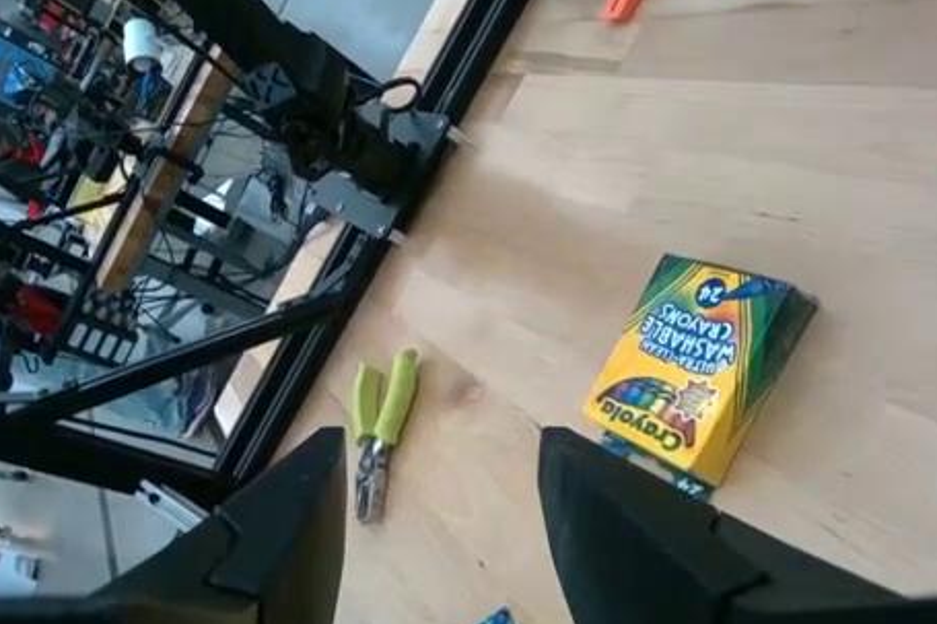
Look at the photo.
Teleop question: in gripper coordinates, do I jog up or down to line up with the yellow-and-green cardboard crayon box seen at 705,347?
down

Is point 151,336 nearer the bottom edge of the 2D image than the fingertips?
no

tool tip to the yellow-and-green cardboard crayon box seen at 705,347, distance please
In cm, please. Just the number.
25.6

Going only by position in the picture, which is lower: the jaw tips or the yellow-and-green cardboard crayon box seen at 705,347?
the jaw tips

